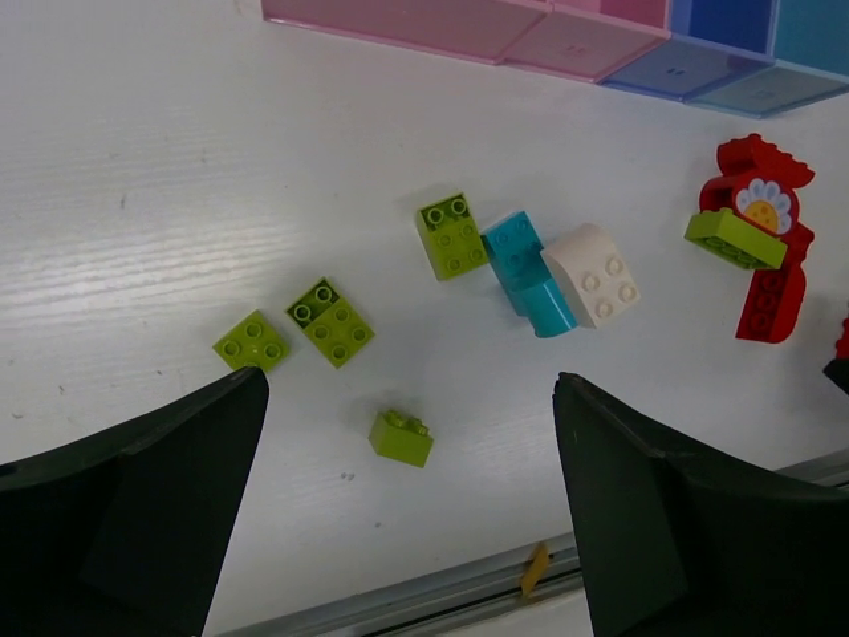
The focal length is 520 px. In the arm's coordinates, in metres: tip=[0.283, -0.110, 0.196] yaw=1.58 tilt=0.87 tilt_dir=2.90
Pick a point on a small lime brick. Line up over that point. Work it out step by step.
Small lime brick: at (252, 344)
Going straight down, the gripper lands at: (337, 337)
Offset right in the image ≈ -0.047 m
Offset up in the image ≈ -0.003 m
Image right, in the arm's axes = (cos(yaw), sin(yaw)) = (cos(1.58), sin(1.58)) = (-0.009, 1.000)
Image up, in the arm's axes = (-sin(yaw), cos(yaw)) = (-1.000, -0.009)
Move = offset right * image right + offset up * image up = -0.047 * (-0.009, 1.000) + (-0.003) * (-1.000, -0.009) = (0.003, -0.047) m
New position = tip + move = (0.283, -0.110) + (0.003, -0.047) = (0.286, -0.157) m
Length of the move = sqrt(0.003^2 + (-0.047)^2) = 0.047 m
Already lined up (within 0.02 m)? 0.047 >= 0.02, so no
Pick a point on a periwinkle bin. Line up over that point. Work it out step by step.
Periwinkle bin: at (677, 65)
Going straight down, the gripper lands at: (337, 337)
Offset right in the image ≈ 0.209 m
Offset up in the image ≈ 0.171 m
Image right, in the arm's axes = (cos(yaw), sin(yaw)) = (cos(1.58), sin(1.58)) = (-0.009, 1.000)
Image up, in the arm's axes = (-sin(yaw), cos(yaw)) = (-1.000, -0.009)
Move = offset right * image right + offset up * image up = 0.209 * (-0.009, 1.000) + 0.171 * (-1.000, -0.009) = (-0.173, 0.207) m
New position = tip + move = (0.283, -0.110) + (-0.173, 0.207) = (0.110, 0.097) m
Length of the move = sqrt((-0.173)^2 + 0.207^2) = 0.270 m
Already lined up (within 0.02 m)? 0.270 >= 0.02, so no
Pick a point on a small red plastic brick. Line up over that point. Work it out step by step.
Small red plastic brick: at (776, 292)
Going straight down, the gripper lands at: (337, 337)
Offset right in the image ≈ 0.331 m
Offset up in the image ≈ 0.030 m
Image right, in the arm's axes = (cos(yaw), sin(yaw)) = (cos(1.58), sin(1.58)) = (-0.009, 1.000)
Image up, in the arm's axes = (-sin(yaw), cos(yaw)) = (-1.000, -0.009)
Move = offset right * image right + offset up * image up = 0.331 * (-0.009, 1.000) + 0.030 * (-1.000, -0.009) = (-0.033, 0.331) m
New position = tip + move = (0.283, -0.110) + (-0.033, 0.331) = (0.250, 0.221) m
Length of the move = sqrt((-0.033)^2 + 0.331^2) = 0.333 m
Already lined up (within 0.02 m)? 0.333 >= 0.02, so no
